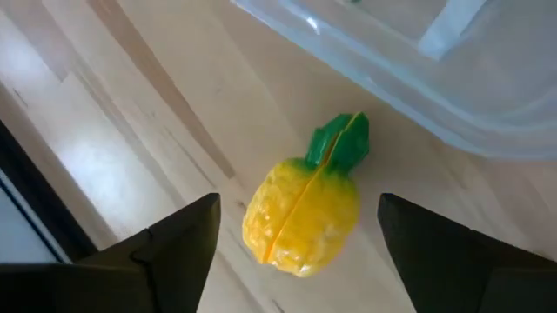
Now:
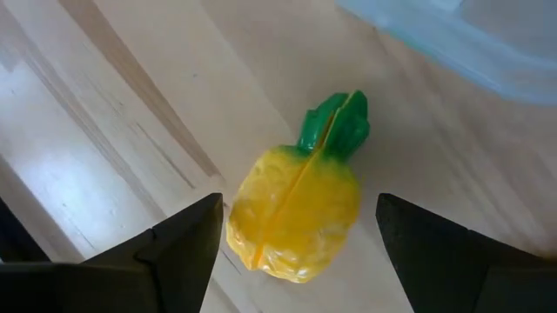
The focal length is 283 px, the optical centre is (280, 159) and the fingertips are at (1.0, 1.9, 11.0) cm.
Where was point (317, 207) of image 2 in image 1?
[319, 215]
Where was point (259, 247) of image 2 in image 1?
[270, 245]
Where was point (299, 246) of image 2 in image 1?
[303, 247]
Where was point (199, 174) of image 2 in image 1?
[220, 175]
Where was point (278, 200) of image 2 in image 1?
[287, 207]
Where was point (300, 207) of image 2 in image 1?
[305, 214]
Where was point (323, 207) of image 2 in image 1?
[325, 215]
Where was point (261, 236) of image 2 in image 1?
[272, 237]
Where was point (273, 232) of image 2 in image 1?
[282, 234]
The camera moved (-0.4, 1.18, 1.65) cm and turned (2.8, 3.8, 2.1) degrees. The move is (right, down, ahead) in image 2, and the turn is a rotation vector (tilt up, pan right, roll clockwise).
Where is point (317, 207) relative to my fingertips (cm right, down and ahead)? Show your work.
In image 1: (319, 215)
Lens distortion: small
Without the rotation = (319, 215) rotated by (-2.8, -3.8, -2.1) degrees = (303, 228)
Shift in y = 228 - 207 = 21 px
Pixels from centre = 228 - 159 = 69 px
Depth = (focal length * move down - pixels from centre * move ahead) / shift = (283 * 1.18 - 69 * 1.65) / 21 = (333.94 - 113.85) / 21 = 220.09 / 21 = 10.5 cm
Right of the camera = (x - centre x) * depth / focal length = (317 - 280) * 10.5 / 283 = 1.4 cm
Down from the camera = (y - centre y) * depth / focal length = (207 - 159) * 10.5 / 283 = 1.8 cm
From the fingertips = (right, down, depth) - fingertips = (1.4, 1.8, 10.5) - (1.0, 1.9, 11.0) = (0.4, -0.1, -0.5) cm
Would closing now pinch that exact spot? yes
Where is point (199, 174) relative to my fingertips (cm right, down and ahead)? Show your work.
In image 1: (220, 175)
Lens distortion: small
Without the rotation = (220, 175) rotated by (-2.8, -3.8, -2.1) degrees = (201, 192)
Shift in y = 192 - 174 = 18 px
Pixels from centre = 192 - 159 = 33 px
Depth = (focal length * move down - pixels from centre * move ahead) / shift = (283 * 1.18 - 33 * 1.65) / 18 = (333.94 - 54.45) / 18 = 279.49 / 18 = 15.5 cm
Right of the camera = (x - centre x) * depth / focal length = (199 - 280) * 15.5 / 283 = -4.4 cm
Down from the camera = (y - centre y) * depth / focal length = (174 - 159) * 15.5 / 283 = 0.8 cm
From the fingertips = (right, down, depth) - fingertips = (-4.4, 0.8, 15.5) - (1.0, 1.9, 11.0) = (-5.4, -1.1, 4.5) cm
Would closing now pinch that exact spot? no
